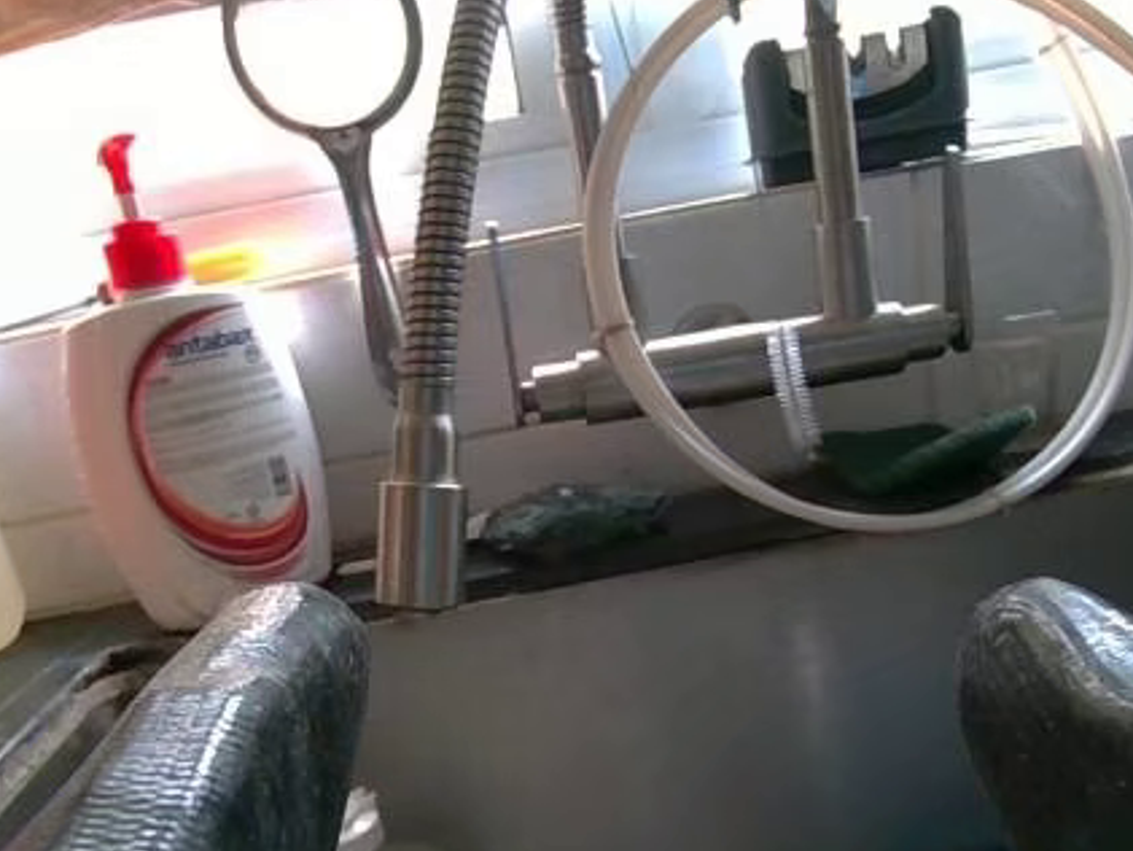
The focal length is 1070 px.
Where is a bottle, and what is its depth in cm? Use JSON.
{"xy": [195, 445], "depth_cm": 42.0}
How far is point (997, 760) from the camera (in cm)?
9.3
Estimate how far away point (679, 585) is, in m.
0.444
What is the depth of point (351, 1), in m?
0.435
